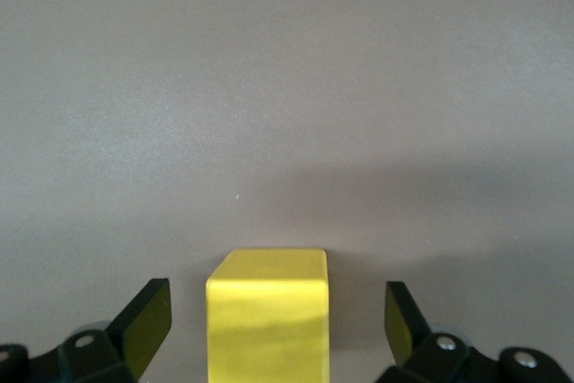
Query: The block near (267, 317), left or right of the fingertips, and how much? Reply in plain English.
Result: 0.4 centimeters to the left to line up with the block near (267, 317).
